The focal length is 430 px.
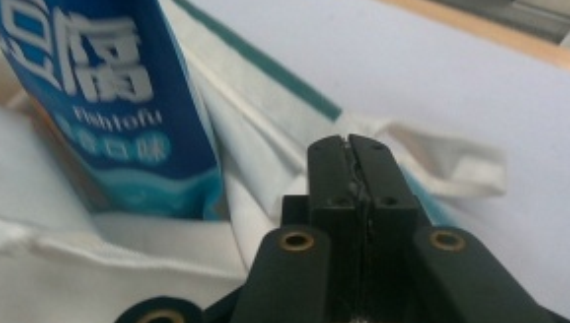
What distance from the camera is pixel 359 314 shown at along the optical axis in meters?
0.084

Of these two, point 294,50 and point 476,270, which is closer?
point 476,270

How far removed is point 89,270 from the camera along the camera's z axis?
0.667 feet

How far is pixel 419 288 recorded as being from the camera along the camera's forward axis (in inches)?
2.64

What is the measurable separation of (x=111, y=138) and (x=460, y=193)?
180 millimetres

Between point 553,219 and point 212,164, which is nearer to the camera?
point 212,164

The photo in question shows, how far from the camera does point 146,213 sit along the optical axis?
8.71 inches

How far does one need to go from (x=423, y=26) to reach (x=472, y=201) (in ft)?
0.657

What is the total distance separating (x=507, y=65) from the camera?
13.85 inches

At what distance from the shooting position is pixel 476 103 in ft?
1.072

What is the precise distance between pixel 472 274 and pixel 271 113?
18.3cm

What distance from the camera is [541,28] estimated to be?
144.6cm

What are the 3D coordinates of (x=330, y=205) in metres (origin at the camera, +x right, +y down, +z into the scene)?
(0.009, 0.008, 0.081)

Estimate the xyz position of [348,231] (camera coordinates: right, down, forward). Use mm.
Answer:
(12, 13, 81)

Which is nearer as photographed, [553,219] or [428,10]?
[553,219]

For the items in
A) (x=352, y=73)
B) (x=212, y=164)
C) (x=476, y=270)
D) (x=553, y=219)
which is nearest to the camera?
(x=476, y=270)

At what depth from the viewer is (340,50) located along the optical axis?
0.382 meters

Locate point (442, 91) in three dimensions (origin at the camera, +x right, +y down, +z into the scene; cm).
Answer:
(12.8, -5.7, 33.8)

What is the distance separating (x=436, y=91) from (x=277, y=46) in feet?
0.489

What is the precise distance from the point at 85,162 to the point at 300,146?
10.5 cm

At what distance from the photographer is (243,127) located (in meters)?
0.231

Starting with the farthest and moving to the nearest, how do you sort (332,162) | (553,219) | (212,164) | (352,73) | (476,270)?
(352,73) > (553,219) > (212,164) > (332,162) > (476,270)

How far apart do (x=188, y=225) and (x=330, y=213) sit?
0.152m
